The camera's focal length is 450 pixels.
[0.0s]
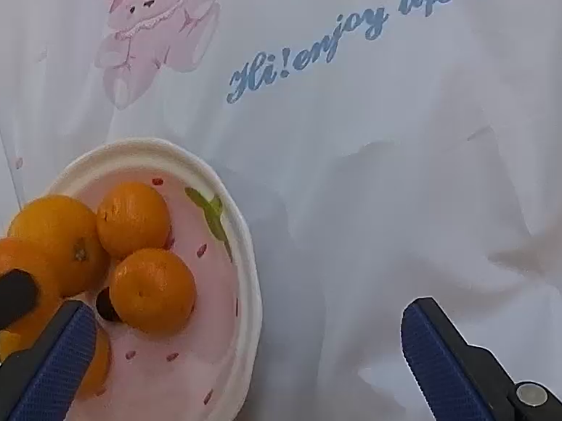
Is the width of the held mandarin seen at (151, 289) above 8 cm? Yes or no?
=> No.
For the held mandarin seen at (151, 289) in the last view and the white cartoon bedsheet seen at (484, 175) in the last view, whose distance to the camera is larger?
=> The held mandarin.
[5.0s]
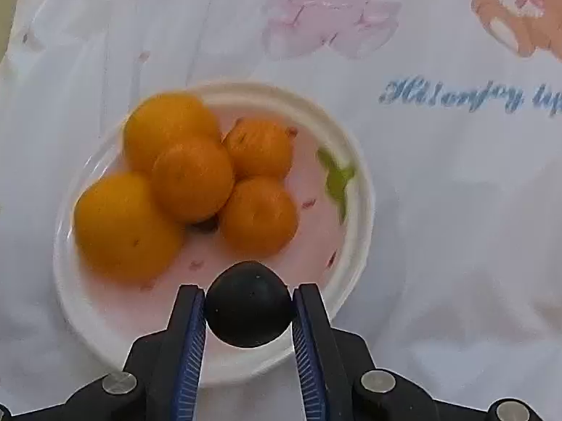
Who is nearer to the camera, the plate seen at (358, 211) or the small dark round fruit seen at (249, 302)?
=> The small dark round fruit.
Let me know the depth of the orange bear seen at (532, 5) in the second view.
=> 27.1 cm.
